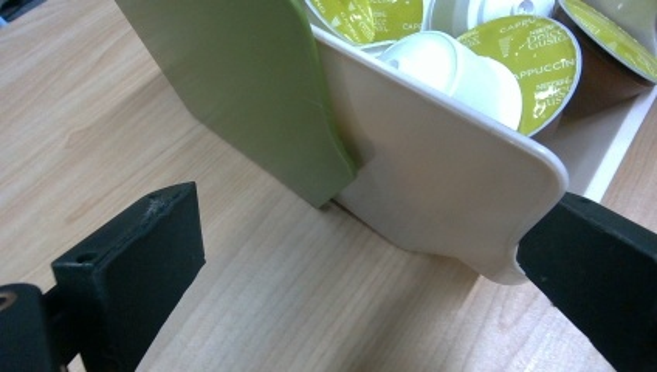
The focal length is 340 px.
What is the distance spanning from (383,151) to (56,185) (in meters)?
0.226

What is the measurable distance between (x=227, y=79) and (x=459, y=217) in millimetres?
103

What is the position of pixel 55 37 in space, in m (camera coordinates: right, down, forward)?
(-0.246, -0.134, 0.301)

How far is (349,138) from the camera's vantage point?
11.2 cm

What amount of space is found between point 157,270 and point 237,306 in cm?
10.8

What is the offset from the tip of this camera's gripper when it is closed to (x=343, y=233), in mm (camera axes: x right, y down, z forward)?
(-2, 18, 67)

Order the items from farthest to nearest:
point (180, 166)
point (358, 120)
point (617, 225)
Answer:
point (180, 166) → point (358, 120) → point (617, 225)

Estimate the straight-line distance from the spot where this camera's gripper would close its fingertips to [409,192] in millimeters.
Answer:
19

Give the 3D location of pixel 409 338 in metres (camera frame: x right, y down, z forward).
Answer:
(0.037, 0.069, 0.152)

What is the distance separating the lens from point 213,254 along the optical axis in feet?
0.598

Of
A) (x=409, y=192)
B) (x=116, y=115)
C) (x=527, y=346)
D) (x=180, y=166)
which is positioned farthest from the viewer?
(x=116, y=115)

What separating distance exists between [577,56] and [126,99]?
0.273 meters

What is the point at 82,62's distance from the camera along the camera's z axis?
0.278 meters

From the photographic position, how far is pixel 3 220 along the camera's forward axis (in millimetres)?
209

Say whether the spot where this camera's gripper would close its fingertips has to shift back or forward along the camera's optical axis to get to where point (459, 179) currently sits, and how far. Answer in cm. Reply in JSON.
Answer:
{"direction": "back", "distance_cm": 3.3}

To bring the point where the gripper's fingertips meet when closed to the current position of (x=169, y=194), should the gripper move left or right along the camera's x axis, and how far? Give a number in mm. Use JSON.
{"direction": "left", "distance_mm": 46}

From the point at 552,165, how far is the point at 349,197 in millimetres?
105

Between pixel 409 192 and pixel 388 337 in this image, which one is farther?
pixel 388 337

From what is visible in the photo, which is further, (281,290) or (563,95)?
(281,290)

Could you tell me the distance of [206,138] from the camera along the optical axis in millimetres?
223

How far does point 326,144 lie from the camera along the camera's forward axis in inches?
4.67

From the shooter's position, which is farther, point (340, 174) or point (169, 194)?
point (340, 174)

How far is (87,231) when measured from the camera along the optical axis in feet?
0.650

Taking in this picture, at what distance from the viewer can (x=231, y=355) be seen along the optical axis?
15.7cm

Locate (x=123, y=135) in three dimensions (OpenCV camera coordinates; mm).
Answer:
(-143, -35, 233)

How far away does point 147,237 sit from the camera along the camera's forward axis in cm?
6.5
